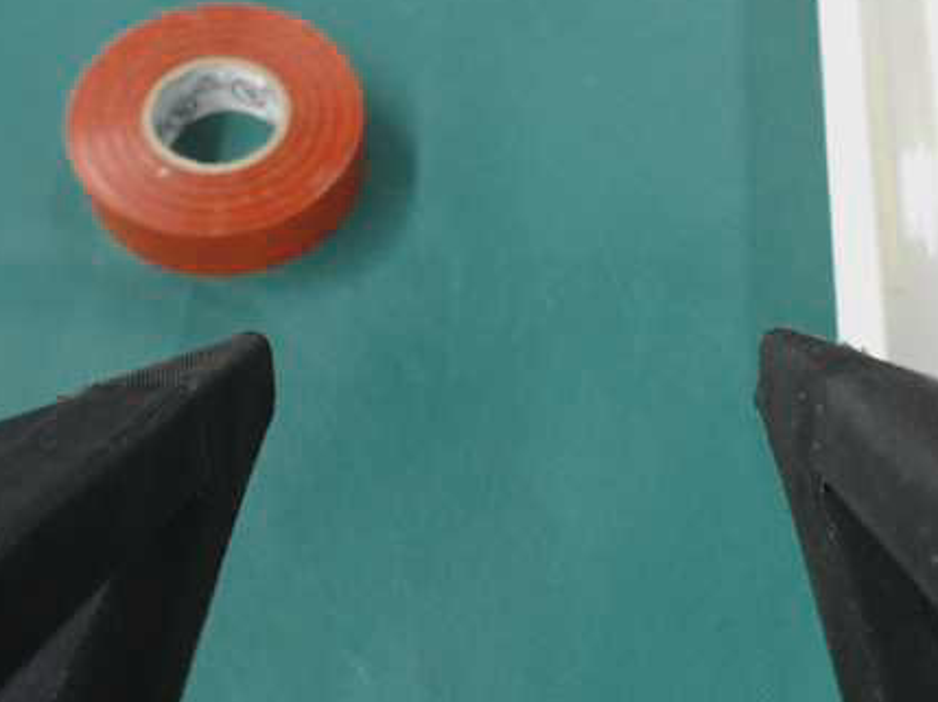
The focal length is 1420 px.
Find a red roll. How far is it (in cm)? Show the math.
Position in the image: (200, 217)
Endpoints: (68, 139), (361, 139)
Apparent size = 361 - 68 = 293 px
Real size ≈ 7.1 cm
Distance from the camera = focal length * real size / apparent size = 1420 * 7.1 / 293 = 34.4 cm
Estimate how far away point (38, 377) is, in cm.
33.3
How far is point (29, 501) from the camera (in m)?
0.099
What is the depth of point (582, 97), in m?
0.384
